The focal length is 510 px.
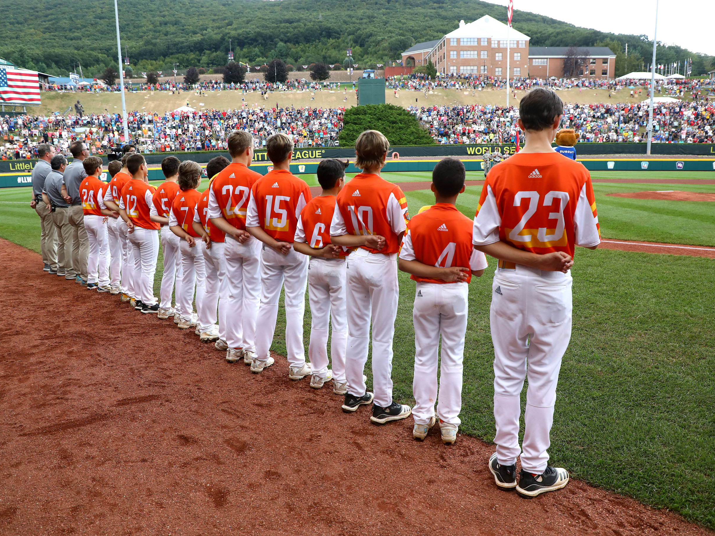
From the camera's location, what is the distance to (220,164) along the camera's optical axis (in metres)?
6.02

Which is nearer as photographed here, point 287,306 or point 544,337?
point 544,337

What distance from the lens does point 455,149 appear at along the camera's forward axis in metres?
37.2

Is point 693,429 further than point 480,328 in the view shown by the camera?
No

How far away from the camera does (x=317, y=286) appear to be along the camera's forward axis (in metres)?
4.58

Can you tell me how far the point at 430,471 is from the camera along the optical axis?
3.46 meters

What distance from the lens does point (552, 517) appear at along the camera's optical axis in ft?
9.78

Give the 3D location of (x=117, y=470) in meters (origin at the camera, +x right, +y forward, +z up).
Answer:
(-1.66, 3.58, -1.40)

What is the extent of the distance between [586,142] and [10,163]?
1501 inches

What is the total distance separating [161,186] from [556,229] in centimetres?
550

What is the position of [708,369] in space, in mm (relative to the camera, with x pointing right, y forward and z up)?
(3422, 4877, -991)

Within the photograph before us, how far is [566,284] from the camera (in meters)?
2.99

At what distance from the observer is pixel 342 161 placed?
4478 millimetres

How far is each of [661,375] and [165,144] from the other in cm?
4067

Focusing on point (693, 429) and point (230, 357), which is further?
point (230, 357)

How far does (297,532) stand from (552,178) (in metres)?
2.47

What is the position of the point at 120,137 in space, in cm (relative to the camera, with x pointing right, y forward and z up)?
(-1880, 4095, 1034)

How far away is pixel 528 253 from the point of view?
9.62 ft

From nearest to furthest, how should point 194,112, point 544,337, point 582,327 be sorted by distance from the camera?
point 544,337, point 582,327, point 194,112

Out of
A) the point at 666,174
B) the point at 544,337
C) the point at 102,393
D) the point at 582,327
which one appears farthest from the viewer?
the point at 666,174

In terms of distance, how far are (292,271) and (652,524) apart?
3.45 m

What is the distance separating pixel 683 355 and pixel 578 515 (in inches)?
123

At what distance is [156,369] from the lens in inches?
214
